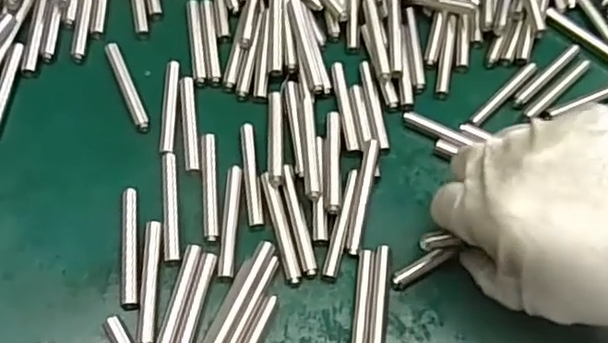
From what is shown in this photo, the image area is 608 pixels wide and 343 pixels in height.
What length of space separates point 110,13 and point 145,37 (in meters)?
0.03

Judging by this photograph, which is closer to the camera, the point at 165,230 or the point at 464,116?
the point at 165,230

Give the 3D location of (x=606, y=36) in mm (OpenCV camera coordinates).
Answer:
(180, -80, 384)

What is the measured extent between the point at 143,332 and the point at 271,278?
0.06 meters

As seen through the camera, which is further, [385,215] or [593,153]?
[385,215]

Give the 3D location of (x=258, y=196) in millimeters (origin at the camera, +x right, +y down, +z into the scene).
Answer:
(-22, 12, 322)

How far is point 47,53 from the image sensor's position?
0.37 meters

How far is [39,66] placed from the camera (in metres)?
0.37

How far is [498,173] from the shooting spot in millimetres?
254

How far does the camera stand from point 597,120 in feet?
0.82

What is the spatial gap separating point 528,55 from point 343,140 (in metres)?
0.12

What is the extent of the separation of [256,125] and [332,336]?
11.6 cm

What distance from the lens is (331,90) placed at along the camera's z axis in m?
0.36

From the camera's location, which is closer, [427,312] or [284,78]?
[427,312]

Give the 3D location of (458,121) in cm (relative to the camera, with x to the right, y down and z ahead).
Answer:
(8.3, -2.6, 34.9)

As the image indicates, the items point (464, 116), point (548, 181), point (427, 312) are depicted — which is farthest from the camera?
point (464, 116)

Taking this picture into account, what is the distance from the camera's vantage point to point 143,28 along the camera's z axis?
1.241 ft

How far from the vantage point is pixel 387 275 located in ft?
0.99

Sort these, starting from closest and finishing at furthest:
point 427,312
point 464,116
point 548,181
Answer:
point 548,181, point 427,312, point 464,116

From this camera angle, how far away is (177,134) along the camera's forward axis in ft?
1.12

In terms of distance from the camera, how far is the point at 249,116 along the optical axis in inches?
13.69

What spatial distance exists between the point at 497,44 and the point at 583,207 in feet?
0.55

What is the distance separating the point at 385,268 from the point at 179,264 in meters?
0.09
